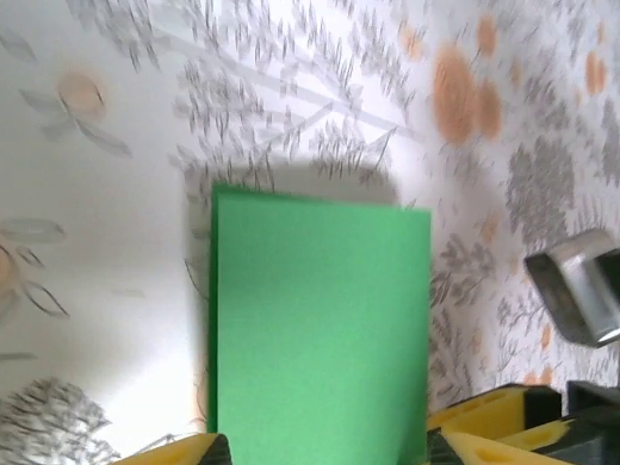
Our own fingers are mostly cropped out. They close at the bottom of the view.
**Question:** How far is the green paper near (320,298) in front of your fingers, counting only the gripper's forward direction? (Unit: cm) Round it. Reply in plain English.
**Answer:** Ignoring sideways offset, the green paper near (320,298) is ahead of the fingertips along the approach axis by 6 cm.

